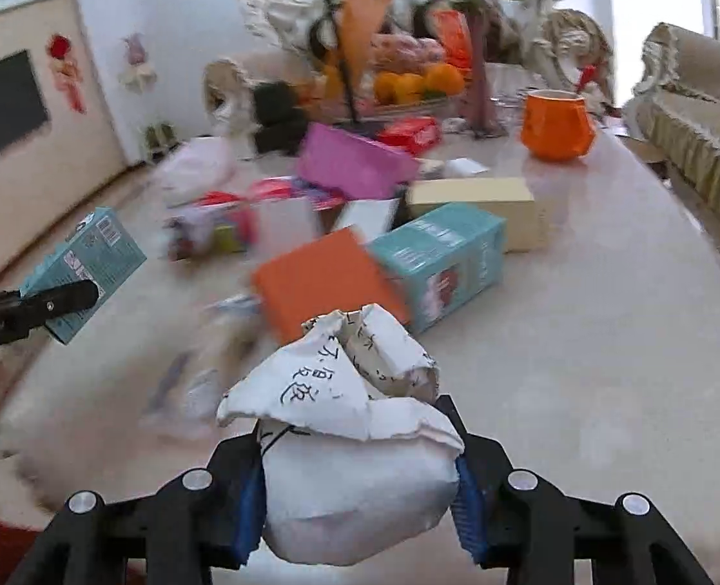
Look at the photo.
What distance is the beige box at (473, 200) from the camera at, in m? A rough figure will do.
~0.27 meters

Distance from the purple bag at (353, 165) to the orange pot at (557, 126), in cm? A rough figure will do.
~27 centimeters

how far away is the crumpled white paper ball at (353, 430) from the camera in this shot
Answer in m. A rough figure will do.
~0.08 meters

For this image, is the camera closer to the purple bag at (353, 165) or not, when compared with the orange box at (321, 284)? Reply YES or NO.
NO

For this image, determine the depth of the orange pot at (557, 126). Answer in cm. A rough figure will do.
~40 centimeters

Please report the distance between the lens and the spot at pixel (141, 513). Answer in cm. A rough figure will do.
~6 centimeters

